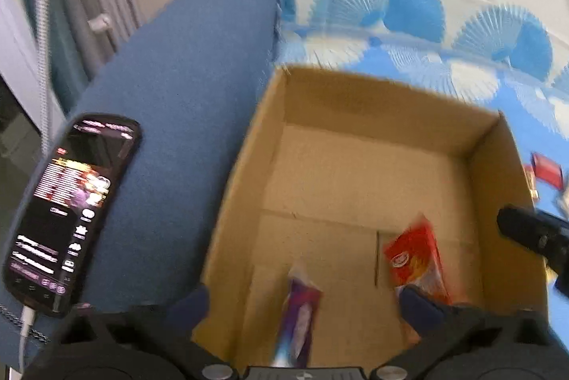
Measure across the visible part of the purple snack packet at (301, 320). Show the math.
Real size ≈ 2.8 cm
Endpoints: (282, 316), (313, 323)
Size in pixels = √((313 - 282)² + (323 - 316)²) = 32 px
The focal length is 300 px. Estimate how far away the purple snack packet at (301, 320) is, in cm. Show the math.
Distance from the camera = focal length × real size / size in pixels = 300 × 2.8 / 32 = 26.2 cm
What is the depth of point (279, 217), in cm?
33.4
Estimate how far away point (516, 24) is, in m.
0.415
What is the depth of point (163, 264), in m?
0.204
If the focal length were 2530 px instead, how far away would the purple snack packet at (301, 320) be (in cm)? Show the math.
Distance from the camera = focal length × real size / size in pixels = 2530 × 2.8 / 32 = 221.4 cm
